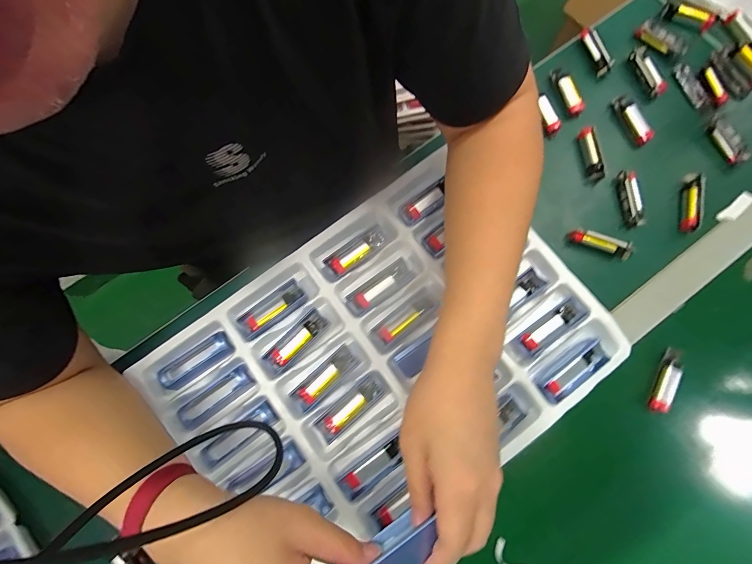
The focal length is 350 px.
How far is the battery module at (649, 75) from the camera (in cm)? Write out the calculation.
Opposite edges: (634, 49), (660, 95)
True size ≈ 6.7 cm
Size in the image = √((660 - 634)² + (95 - 49)²) = 53 px
Distance from the camera = focal length × true size / size in the image = 350 × 6.7 / 53 = 44.2 cm
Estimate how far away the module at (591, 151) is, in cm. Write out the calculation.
Opposite edges: (584, 127), (597, 182)
True size ≈ 6.9 cm
Size in the image = √((597 - 584)² + (182 - 127)²) = 57 px
Distance from the camera = focal length × true size / size in the image = 350 × 6.9 / 57 = 42.4 cm
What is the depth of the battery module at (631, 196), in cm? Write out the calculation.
Opposite edges: (624, 170), (636, 226)
True size ≈ 6.8 cm
Size in the image = √((636 - 624)² + (226 - 170)²) = 57 px
Distance from the camera = focal length × true size / size in the image = 350 × 6.8 / 57 = 41.8 cm
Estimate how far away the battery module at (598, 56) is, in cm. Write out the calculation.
Opposite edges: (586, 28), (607, 73)
True size ≈ 6.4 cm
Size in the image = √((607 - 586)² + (73 - 28)²) = 50 px
Distance from the camera = focal length × true size / size in the image = 350 × 6.4 / 50 = 44.8 cm
